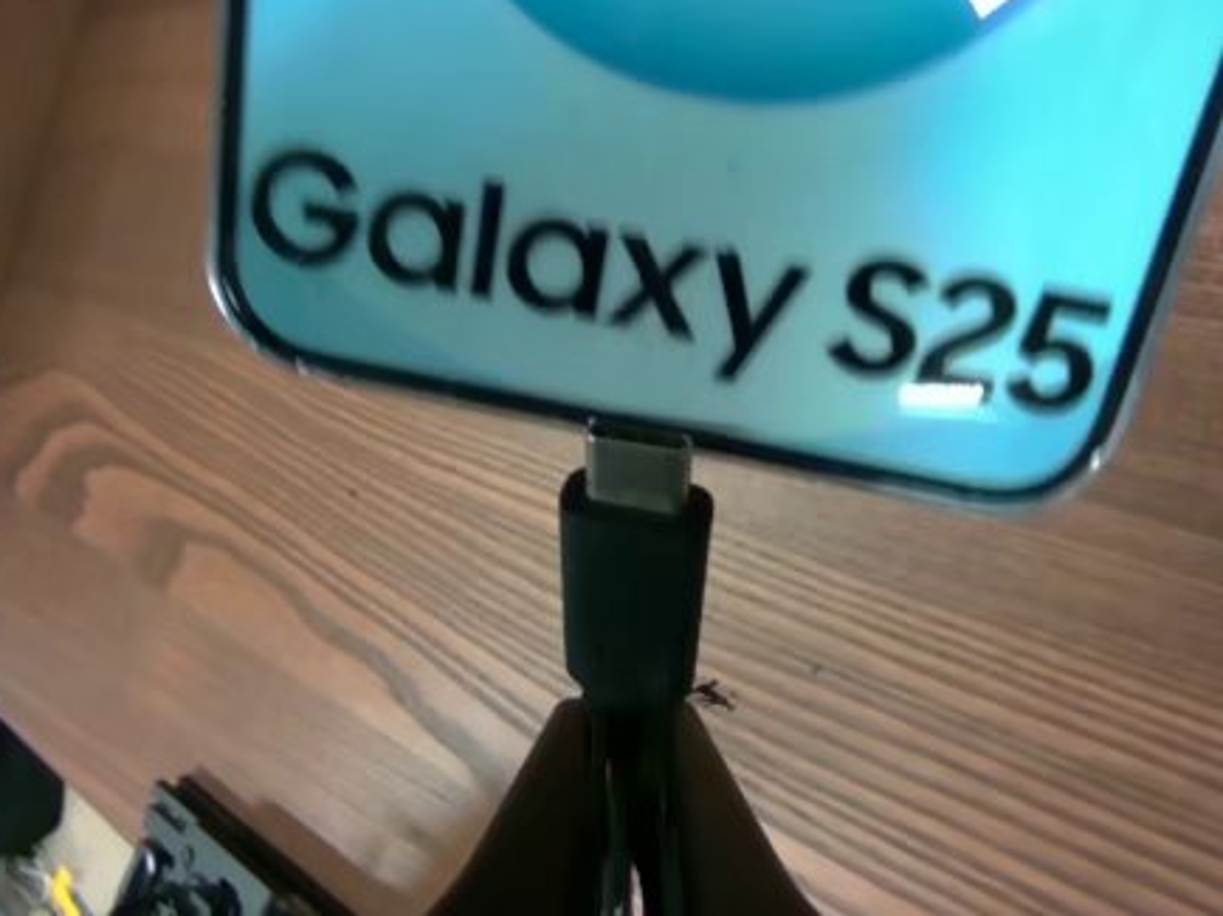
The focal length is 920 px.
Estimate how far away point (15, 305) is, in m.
0.709
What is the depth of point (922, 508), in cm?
31.7
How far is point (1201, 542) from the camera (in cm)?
27.2
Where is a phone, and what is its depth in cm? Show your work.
Pixel: (734, 170)
Opposite edges: (218, 202), (1201, 202)
Size in pixels = 1201 - 218 = 983 px
Real size ~ 6.9 cm
Distance = focal length * real size / size in pixels = 920 * 6.9 / 983 = 6.5 cm
